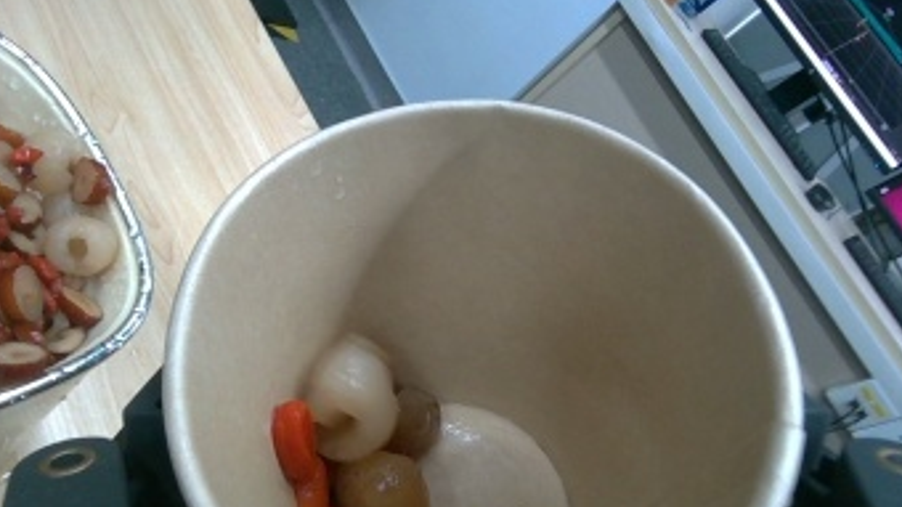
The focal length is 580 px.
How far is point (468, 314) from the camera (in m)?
0.13
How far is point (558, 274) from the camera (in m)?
0.11
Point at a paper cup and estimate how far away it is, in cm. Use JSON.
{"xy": [486, 372], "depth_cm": 14.1}
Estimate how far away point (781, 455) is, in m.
0.07
